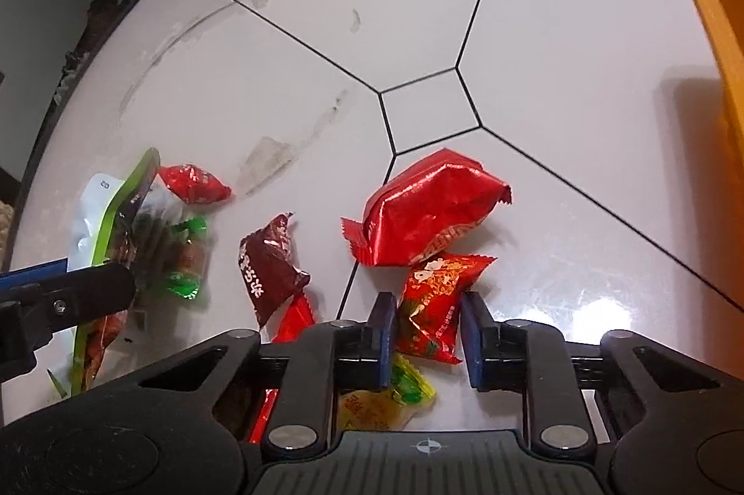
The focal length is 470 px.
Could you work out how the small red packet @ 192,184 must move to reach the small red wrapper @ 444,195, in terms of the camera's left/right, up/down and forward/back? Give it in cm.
13.0 right, 0.5 down, 4.8 back
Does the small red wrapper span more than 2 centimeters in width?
Yep.
